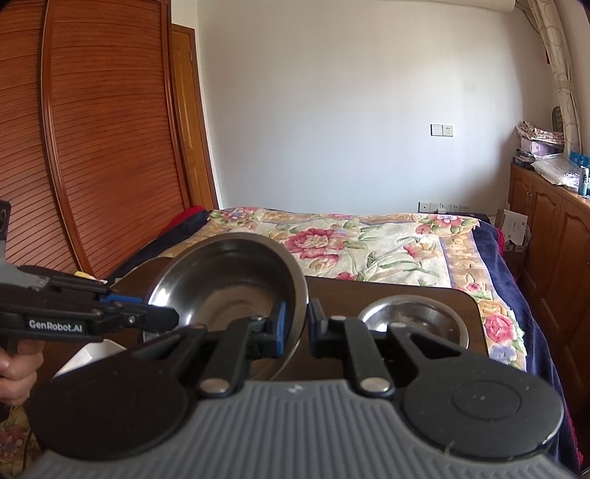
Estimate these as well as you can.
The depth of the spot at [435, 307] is 11.4in.
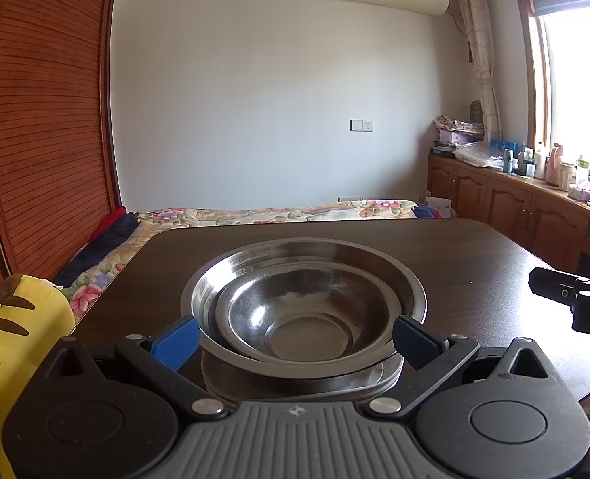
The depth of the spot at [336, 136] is 82.2in.
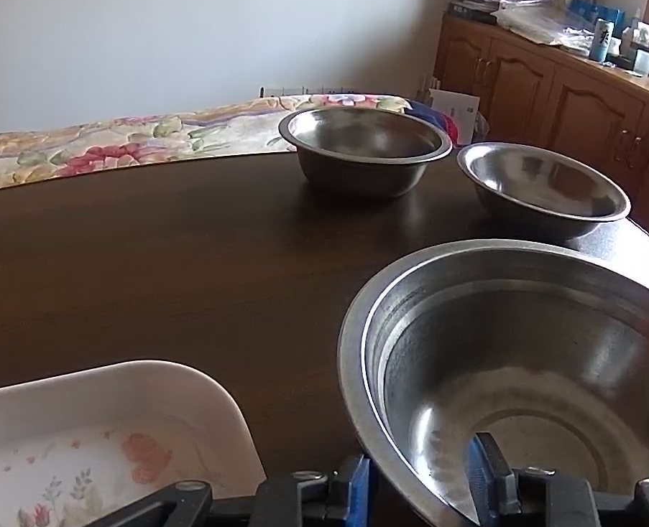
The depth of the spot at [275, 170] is 17.1in.
